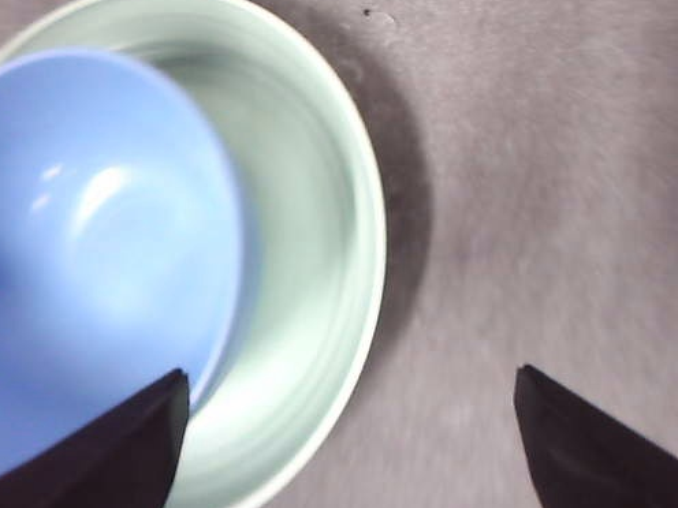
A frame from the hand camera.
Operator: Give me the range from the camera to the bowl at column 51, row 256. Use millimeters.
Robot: 255 mm
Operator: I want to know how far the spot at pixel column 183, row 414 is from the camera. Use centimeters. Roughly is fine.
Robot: 12 cm
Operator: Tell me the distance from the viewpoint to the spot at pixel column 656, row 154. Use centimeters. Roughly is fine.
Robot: 20 cm
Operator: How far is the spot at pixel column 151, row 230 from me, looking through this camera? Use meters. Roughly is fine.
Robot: 0.26 m
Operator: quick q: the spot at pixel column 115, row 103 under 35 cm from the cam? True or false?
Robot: true
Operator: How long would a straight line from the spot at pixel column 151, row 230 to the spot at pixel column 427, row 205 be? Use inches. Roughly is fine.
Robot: 5 in
